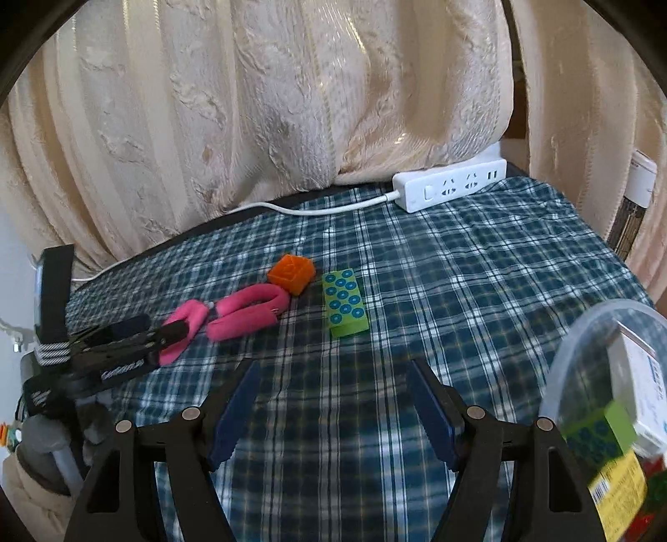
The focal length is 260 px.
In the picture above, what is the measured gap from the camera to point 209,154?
0.321 m

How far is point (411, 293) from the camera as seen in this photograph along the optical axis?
0.211 metres

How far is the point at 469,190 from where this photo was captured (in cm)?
29.3

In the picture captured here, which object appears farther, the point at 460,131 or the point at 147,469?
the point at 460,131

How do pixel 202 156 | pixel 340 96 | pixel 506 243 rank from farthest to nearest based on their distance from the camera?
pixel 202 156 → pixel 340 96 → pixel 506 243

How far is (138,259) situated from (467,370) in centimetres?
59.6

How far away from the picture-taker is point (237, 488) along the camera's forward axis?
12.9 centimetres

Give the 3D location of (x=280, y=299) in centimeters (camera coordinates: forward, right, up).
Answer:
(22.2, -4.8, -0.5)

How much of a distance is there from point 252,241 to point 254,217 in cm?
7.2

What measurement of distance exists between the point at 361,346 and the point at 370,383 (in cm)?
3.1

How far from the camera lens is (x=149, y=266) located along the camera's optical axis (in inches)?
15.28

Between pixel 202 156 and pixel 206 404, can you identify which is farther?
pixel 202 156

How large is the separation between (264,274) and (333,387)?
15.5 cm

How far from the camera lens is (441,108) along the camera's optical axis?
0.211 m

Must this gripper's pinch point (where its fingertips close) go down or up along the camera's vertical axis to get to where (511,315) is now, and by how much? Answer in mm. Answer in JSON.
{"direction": "up", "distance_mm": 20}

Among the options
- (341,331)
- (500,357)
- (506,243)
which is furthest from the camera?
(506,243)

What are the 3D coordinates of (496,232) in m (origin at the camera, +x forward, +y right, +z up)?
(0.236, 0.176, 0.067)

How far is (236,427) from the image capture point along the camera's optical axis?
0.262 feet

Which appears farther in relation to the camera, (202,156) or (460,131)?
(202,156)

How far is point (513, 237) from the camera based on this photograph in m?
0.225

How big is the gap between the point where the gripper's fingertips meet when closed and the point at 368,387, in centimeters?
4.9

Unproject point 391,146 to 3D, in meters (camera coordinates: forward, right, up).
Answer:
(0.306, 0.077, 0.202)

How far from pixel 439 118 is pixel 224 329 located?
30.9 cm

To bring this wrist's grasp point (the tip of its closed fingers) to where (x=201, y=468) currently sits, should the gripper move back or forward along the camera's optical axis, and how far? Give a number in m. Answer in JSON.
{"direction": "back", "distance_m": 0.080}

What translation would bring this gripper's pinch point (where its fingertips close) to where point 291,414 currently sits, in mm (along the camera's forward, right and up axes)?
(33, -31, -46)

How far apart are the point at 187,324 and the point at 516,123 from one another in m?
0.555

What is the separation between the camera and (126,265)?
439mm
